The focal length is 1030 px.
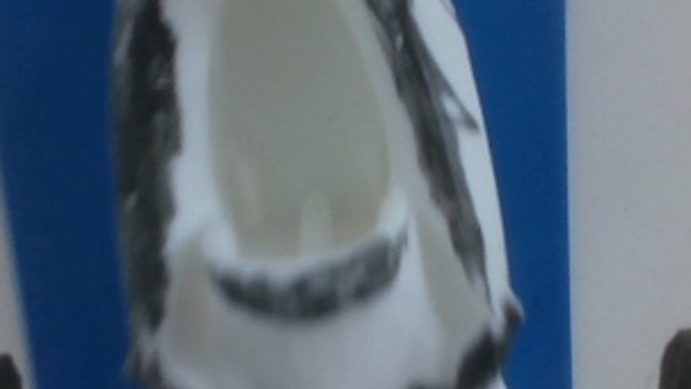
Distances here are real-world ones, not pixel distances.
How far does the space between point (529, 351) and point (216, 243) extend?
85 millimetres

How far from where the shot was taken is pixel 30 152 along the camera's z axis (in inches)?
7.31

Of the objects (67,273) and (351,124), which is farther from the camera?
(67,273)

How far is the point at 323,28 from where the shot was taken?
13.3cm

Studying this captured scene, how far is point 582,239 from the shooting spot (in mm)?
186

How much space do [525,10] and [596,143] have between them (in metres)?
0.026

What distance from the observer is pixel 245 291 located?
12.2cm

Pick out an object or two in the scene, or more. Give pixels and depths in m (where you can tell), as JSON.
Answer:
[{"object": "shoe", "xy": [305, 163]}, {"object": "mat", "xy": [42, 24], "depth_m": 0.181}]

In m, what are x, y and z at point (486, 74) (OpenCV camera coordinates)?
(0.024, -0.021, 0.179)

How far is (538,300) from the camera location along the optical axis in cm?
18.8

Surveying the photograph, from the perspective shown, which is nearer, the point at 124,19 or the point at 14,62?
the point at 124,19

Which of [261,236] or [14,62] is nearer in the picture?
[261,236]

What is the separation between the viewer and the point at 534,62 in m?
0.179

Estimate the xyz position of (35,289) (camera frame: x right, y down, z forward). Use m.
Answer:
(-0.057, 0.018, 0.191)

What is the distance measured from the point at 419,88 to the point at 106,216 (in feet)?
0.244

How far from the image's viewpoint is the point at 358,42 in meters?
0.133

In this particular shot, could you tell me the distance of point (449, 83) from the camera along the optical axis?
6.74 inches

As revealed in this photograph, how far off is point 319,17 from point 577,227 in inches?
2.95
